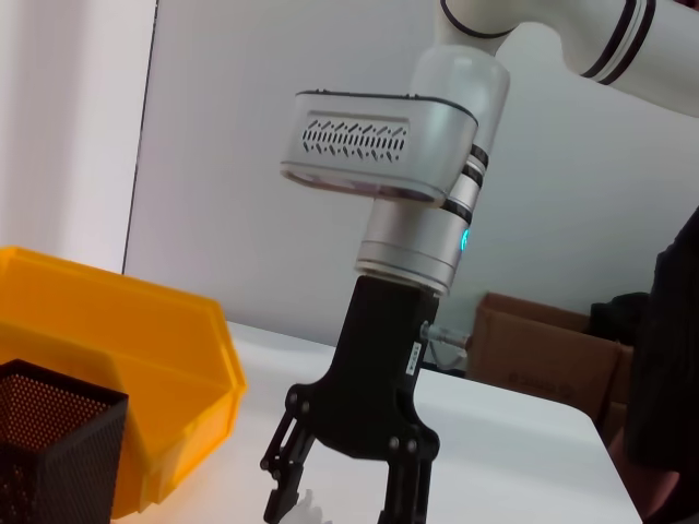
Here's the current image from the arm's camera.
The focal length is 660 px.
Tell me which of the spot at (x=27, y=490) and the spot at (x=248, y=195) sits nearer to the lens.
The spot at (x=27, y=490)
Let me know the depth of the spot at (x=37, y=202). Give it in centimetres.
64.0 cm
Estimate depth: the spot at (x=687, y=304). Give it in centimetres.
119.4 cm
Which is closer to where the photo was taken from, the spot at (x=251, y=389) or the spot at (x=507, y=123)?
The spot at (x=251, y=389)
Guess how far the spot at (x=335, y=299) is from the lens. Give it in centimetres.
83.0 cm
